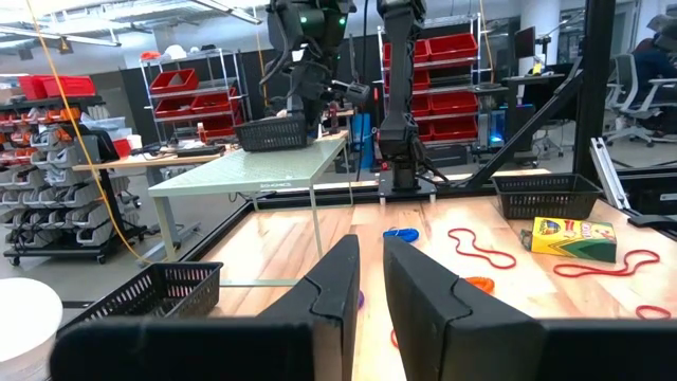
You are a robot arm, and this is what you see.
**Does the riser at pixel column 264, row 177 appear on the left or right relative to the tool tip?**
Left

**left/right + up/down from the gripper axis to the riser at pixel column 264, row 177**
113 mm to the left, 80 mm down

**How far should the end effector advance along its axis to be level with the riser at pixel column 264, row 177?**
341 mm

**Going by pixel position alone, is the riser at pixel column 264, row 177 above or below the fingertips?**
Above

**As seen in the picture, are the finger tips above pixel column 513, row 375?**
Yes

